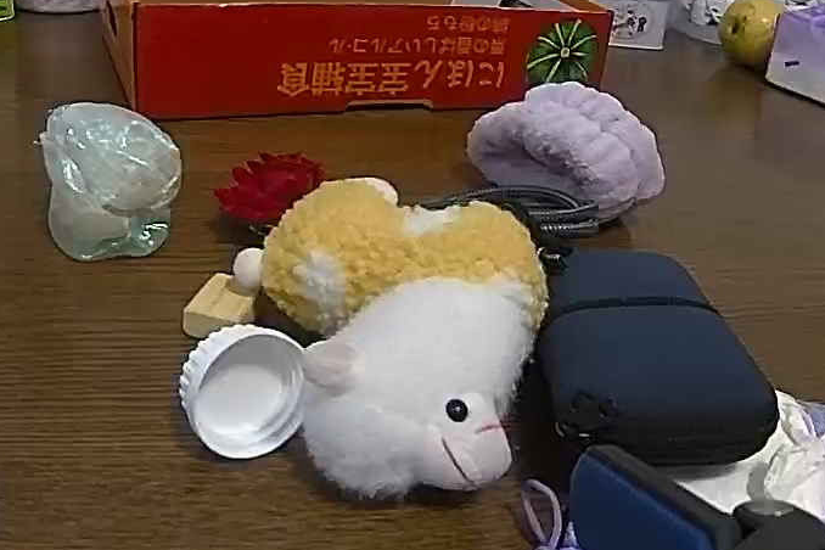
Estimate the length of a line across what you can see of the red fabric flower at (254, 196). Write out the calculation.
Physical span ≈ 4.4 cm
Opposite edges: (227, 222), (301, 153)
Span in pixels = √((301 - 227)² + (222 - 153)²) = 101 px
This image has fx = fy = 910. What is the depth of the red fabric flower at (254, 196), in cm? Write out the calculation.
Depth = focal length × physical span / span in pixels = 910 × 4.4 / 101 = 39.6 cm
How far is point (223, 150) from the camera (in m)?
0.494
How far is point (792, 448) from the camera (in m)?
0.253
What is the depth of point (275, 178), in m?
0.390
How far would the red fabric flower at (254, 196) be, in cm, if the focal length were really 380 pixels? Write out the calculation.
Depth = focal length × physical span / span in pixels = 380 × 4.4 / 101 = 16.6 cm
